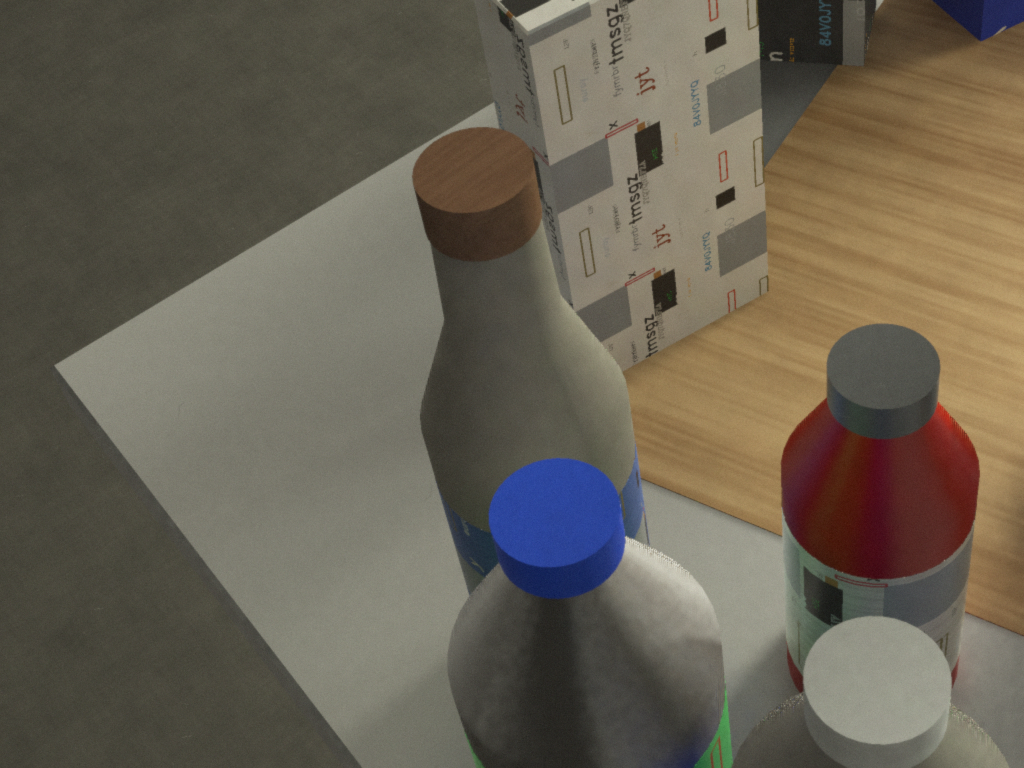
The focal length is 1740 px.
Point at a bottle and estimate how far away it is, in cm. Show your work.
Position in the image: (585, 638)
Edges: (459, 613), (714, 613)
Apparent size = 714 - 459 = 255 px
Real size ≈ 6.4 cm
Distance from the camera = focal length · real size / apparent size = 1740 · 6.4 / 255 = 43.7 cm
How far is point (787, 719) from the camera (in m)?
0.395
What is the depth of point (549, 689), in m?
0.410
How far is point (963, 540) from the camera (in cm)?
50.0
